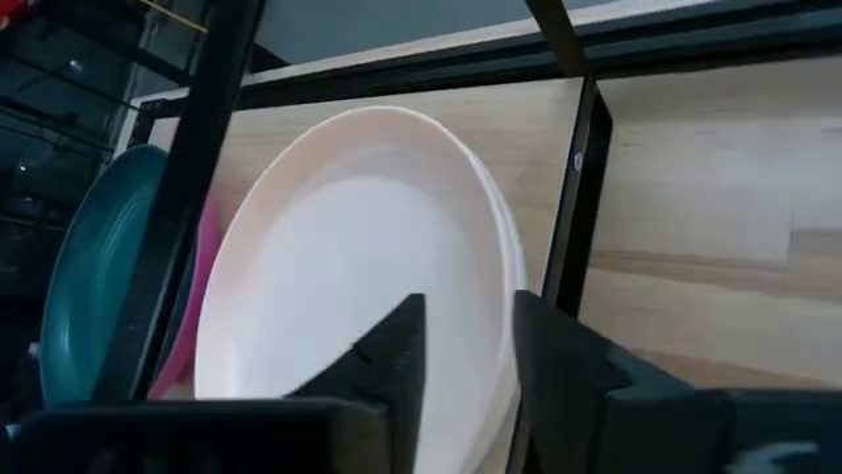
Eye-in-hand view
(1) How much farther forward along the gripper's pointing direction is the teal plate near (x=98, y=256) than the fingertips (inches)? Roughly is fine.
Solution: 8 inches forward.
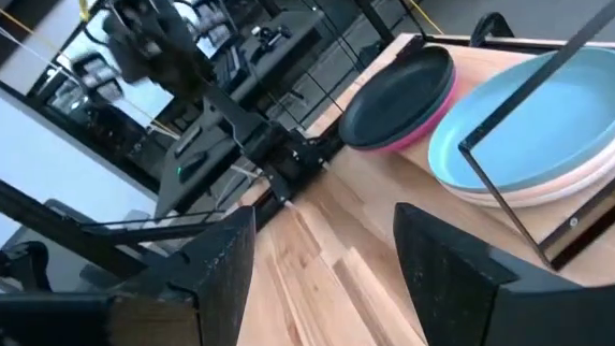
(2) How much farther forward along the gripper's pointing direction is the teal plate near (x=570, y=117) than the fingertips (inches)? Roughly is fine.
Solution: 9 inches forward.
